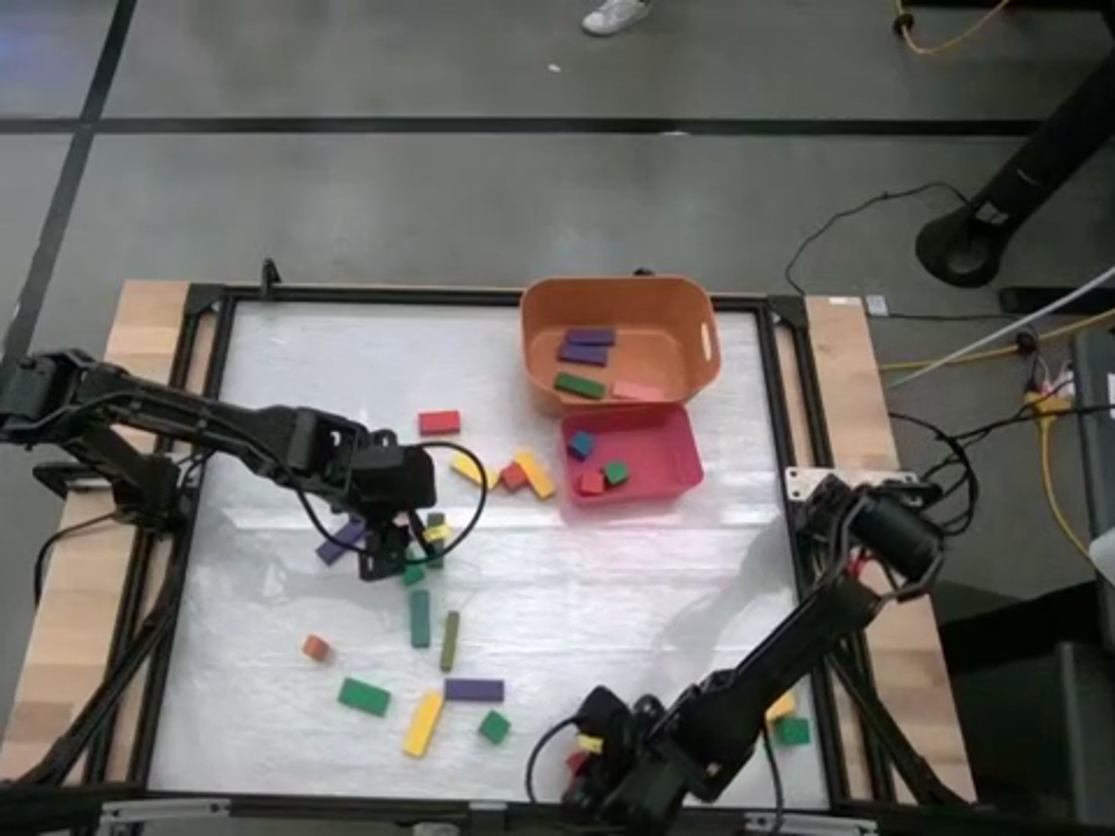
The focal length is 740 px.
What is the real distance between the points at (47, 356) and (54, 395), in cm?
4.0
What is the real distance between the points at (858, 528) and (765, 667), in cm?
15.3
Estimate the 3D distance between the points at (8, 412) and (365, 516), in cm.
36.3
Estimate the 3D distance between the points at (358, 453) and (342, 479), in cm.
3.3
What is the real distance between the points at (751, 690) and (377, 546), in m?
0.41
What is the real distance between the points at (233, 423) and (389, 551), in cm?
23.5
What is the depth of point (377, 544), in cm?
84.0
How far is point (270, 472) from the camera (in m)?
0.72
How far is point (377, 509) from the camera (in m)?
0.84
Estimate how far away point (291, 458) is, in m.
0.71
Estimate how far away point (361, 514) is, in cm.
83.0
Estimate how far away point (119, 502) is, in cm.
89.9
